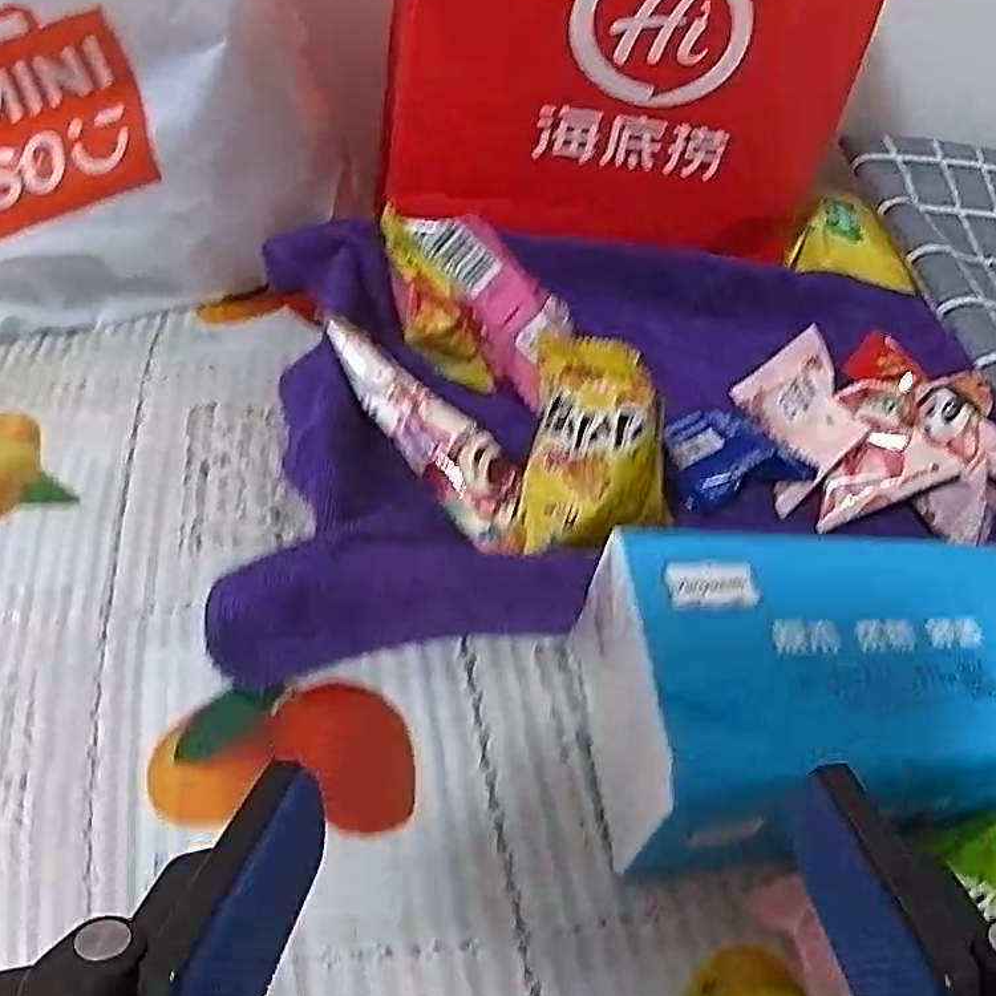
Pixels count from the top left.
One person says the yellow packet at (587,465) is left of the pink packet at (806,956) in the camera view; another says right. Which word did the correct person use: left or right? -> Left
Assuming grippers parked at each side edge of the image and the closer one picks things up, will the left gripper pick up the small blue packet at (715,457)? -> No
